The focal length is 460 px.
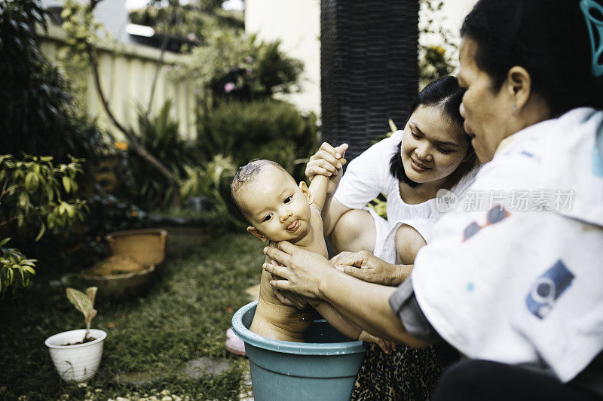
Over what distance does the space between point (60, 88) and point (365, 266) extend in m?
3.58

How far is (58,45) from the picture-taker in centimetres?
516

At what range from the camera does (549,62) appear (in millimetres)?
1078

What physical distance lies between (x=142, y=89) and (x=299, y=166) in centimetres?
253

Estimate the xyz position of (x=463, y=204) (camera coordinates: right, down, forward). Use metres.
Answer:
(0.40, 0.01, 1.13)

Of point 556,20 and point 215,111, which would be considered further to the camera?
point 215,111

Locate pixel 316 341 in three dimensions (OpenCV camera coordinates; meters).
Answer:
(0.07, 0.65, 2.11)

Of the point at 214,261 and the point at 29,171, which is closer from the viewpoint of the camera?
the point at 29,171

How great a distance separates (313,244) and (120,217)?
3.41m

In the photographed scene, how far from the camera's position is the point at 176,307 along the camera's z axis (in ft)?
11.4

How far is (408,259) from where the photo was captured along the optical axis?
6.18 feet

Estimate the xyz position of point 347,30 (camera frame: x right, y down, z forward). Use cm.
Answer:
(31, -115, 309)

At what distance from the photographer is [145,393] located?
7.75 feet

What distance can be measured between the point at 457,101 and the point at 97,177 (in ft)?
14.1

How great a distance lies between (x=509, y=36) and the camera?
3.65 ft

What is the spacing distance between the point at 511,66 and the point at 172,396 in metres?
2.14

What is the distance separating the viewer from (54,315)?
3305mm

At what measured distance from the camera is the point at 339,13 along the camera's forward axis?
3055mm

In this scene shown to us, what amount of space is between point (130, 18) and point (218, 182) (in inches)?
339

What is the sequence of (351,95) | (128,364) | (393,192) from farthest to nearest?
(351,95), (128,364), (393,192)

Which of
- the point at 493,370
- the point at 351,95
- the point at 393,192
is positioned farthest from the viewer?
the point at 351,95

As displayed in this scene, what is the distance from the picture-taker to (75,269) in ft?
14.2

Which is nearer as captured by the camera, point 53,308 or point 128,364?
point 128,364
